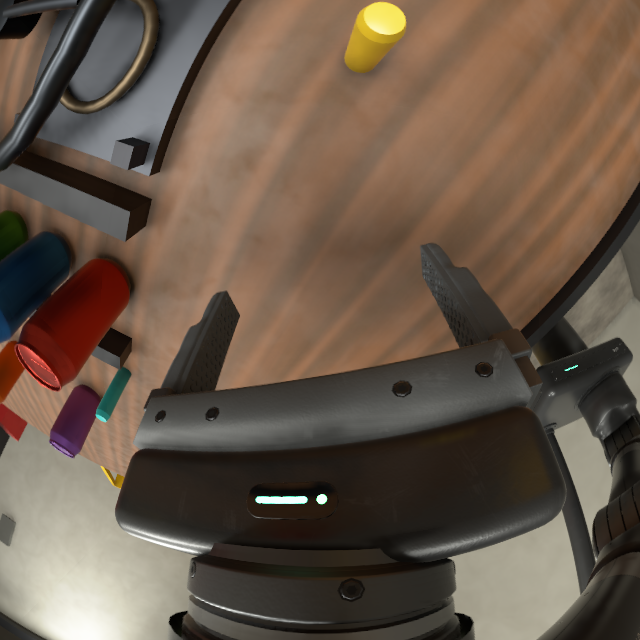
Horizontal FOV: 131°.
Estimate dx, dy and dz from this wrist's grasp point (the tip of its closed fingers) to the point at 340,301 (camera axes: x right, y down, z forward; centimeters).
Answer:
(1.6, 0.6, 8.1)

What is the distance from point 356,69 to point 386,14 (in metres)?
0.071

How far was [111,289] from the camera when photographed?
18.8cm

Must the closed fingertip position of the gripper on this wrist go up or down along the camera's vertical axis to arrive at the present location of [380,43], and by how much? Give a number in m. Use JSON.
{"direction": "up", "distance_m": 0.088}

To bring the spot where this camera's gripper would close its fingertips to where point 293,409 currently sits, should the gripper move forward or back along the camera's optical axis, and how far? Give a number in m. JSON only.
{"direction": "back", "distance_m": 0.088}

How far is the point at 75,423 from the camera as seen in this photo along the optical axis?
0.942 ft

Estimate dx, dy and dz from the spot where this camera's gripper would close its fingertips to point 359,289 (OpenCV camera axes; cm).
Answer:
(3.1, -0.4, 7.4)

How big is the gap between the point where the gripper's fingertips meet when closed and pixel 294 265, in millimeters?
67

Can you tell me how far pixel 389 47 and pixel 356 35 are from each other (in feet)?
0.049

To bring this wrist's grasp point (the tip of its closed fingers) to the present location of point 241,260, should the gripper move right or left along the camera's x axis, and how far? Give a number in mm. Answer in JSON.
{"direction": "left", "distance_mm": 63}

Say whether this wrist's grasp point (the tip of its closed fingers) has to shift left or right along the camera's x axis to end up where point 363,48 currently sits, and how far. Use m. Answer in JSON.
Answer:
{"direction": "right", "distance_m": 0.018}

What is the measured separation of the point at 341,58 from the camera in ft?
0.386

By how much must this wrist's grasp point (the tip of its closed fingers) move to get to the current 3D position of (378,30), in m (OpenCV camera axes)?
(0.020, -0.086, -0.092)

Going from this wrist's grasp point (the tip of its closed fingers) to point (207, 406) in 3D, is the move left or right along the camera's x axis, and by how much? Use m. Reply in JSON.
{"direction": "left", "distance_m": 0.034}

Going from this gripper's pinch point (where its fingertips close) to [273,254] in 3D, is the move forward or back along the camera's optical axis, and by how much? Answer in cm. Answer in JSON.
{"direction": "forward", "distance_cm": 5.4}

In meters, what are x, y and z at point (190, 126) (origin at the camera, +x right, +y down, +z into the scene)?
(-0.088, -0.131, 0.143)

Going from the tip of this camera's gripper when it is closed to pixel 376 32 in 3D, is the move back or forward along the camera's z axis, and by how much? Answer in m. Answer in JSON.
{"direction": "back", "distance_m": 0.091}

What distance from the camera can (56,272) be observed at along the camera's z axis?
17.4 cm

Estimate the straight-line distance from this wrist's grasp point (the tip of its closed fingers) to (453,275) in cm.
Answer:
7.1

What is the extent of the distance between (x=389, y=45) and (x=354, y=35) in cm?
1.7
